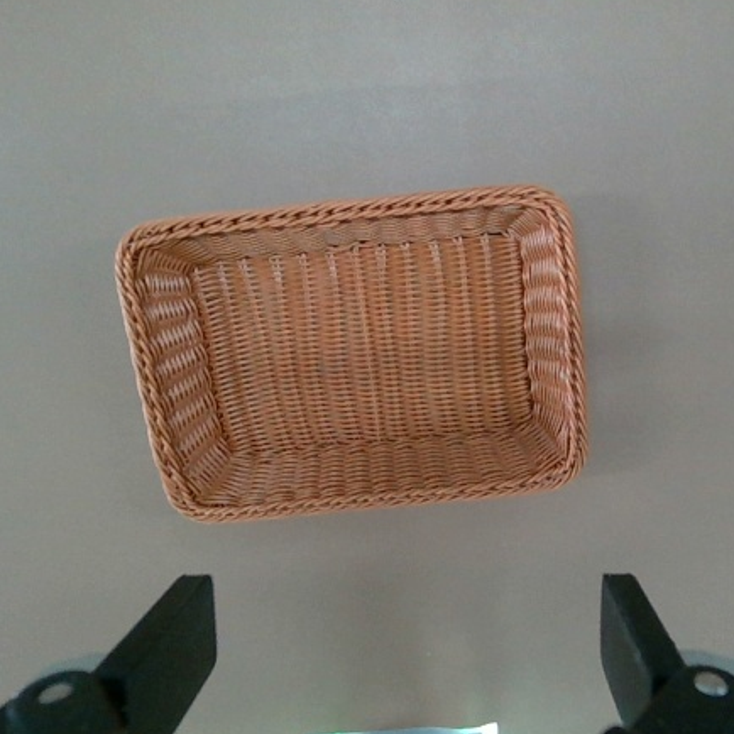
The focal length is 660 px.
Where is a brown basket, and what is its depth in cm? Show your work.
Pixel: (347, 219)
Edges: (136, 377), (580, 332)
Size in the image = sqrt((580 - 136)**2 + (377 - 332)**2) = 446 px
Real size ~ 34.5 cm
Depth = focal length * real size / size in the image = 660 * 34.5 / 446 = 51.1 cm
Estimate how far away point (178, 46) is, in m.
0.509
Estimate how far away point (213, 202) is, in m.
0.535
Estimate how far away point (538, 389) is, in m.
0.563
